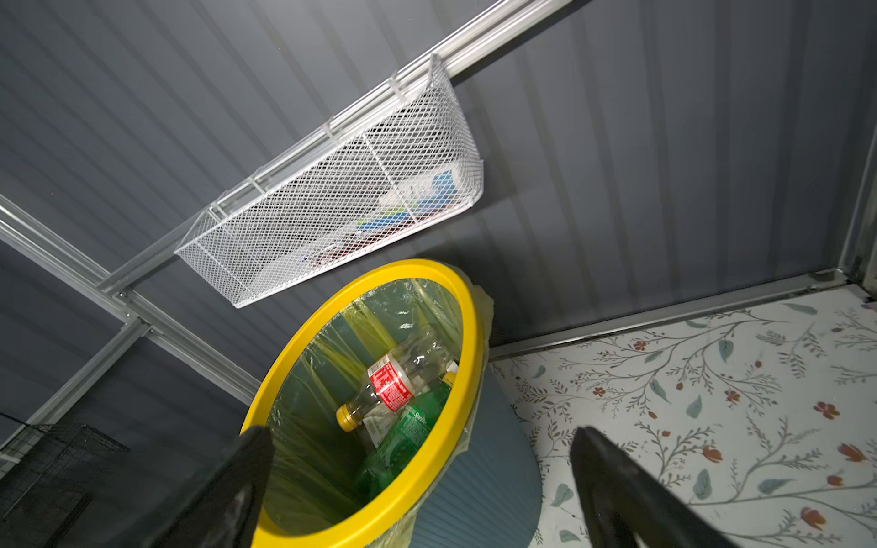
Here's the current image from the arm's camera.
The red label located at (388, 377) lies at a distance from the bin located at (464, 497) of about 15 centimeters.
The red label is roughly 6 centimeters across.
